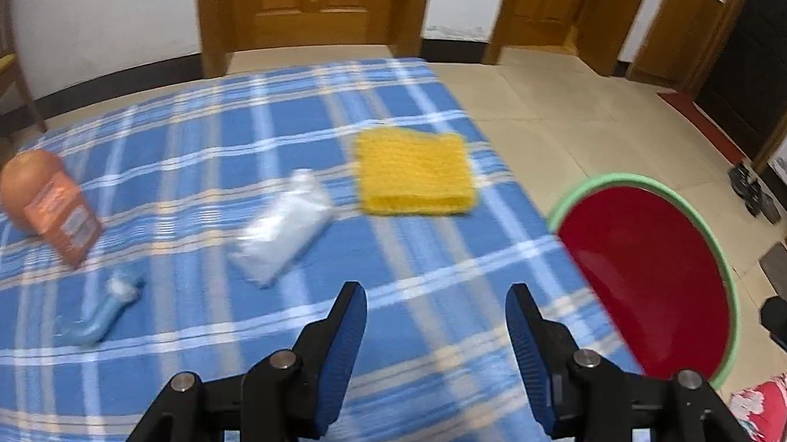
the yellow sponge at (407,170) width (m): 0.08
